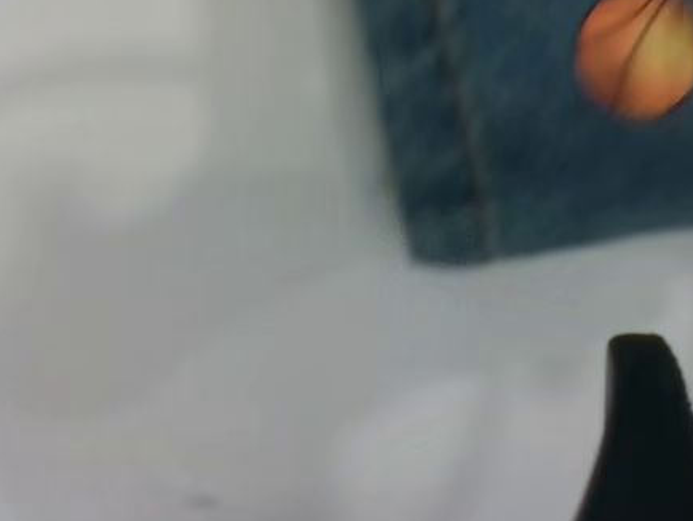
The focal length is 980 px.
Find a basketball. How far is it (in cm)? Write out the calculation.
Pixel: (641, 50)
Endpoints: (593, 99), (690, 2)
Span in the image = √((690 - 593)² + (99 - 2)²) = 137 px
True span ≈ 2.8 cm
Distance from the camera = focal length × true span / span in the image = 980 × 2.8 / 137 = 20.0 cm
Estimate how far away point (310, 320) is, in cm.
20.1
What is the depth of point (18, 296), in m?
0.190
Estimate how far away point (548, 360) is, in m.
0.210
